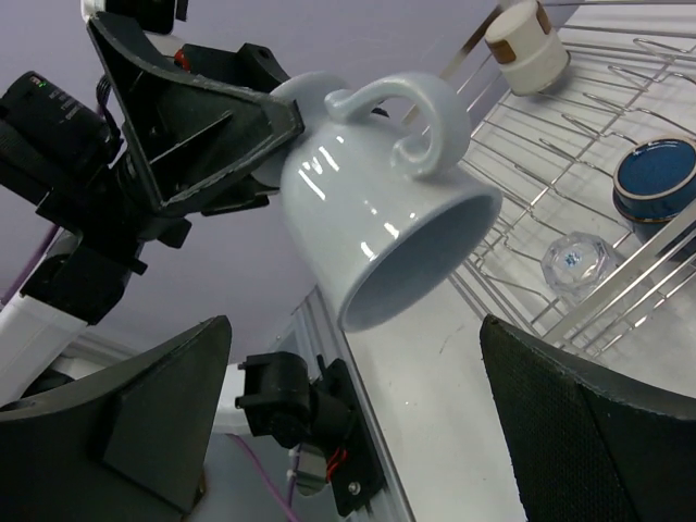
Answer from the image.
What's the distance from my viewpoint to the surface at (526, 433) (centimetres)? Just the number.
11.2
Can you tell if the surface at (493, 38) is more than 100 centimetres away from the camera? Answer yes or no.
No.
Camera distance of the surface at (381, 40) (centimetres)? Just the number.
58.9
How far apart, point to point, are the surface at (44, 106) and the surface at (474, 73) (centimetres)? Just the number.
56.7
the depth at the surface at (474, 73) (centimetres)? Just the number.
63.7
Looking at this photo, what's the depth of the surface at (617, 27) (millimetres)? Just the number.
519
